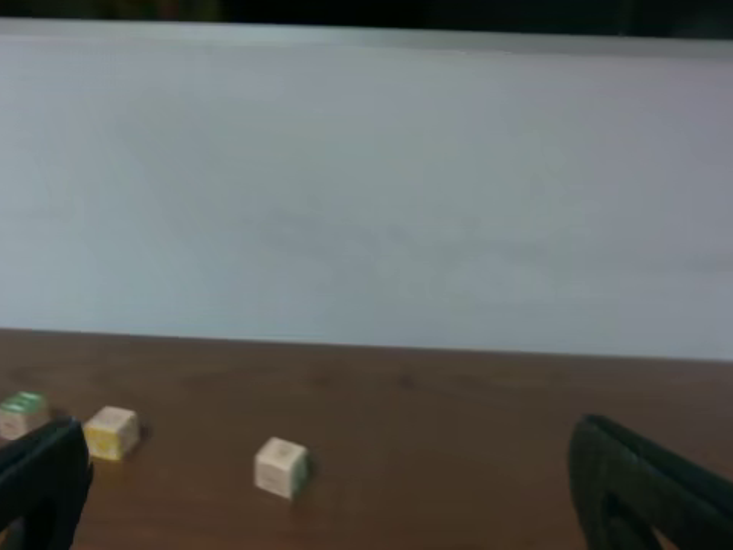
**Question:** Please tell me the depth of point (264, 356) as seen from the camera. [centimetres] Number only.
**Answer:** 58.4

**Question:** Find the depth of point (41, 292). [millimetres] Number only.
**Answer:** 612

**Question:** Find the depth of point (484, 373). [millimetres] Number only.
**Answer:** 593

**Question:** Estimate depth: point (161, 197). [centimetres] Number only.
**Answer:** 58.9

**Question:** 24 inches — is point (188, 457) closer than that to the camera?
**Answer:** yes

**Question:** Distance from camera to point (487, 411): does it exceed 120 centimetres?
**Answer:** no

